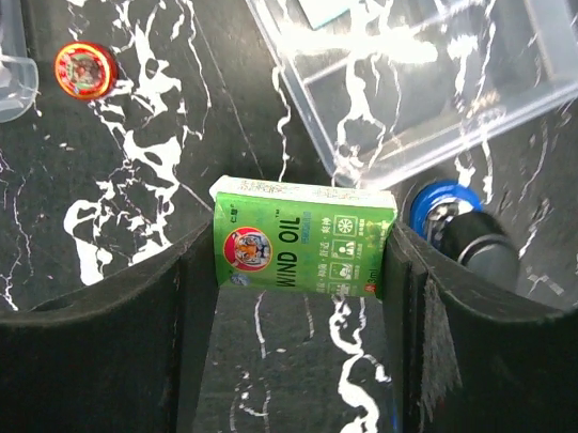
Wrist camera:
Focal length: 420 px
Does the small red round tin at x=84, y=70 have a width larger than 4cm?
nope
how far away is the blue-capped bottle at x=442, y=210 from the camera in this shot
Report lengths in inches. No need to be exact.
roughly 8in
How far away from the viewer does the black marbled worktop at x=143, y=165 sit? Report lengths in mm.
roughly 206mm
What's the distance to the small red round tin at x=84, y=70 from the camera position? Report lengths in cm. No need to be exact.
roughly 19cm
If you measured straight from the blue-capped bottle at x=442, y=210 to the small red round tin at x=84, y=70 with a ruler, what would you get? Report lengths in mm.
roughly 180mm
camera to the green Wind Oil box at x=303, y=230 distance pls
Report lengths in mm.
roughly 129mm
